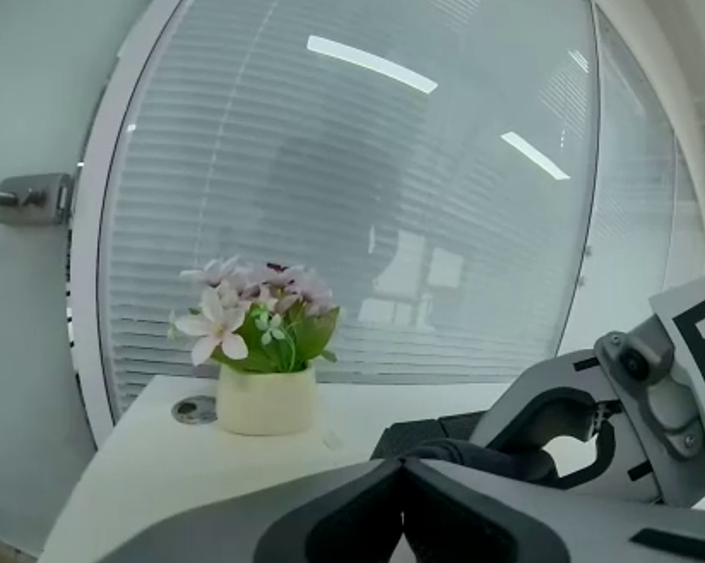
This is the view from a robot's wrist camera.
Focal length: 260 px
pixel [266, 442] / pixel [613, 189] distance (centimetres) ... 115
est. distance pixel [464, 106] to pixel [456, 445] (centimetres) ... 60
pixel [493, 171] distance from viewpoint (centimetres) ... 50
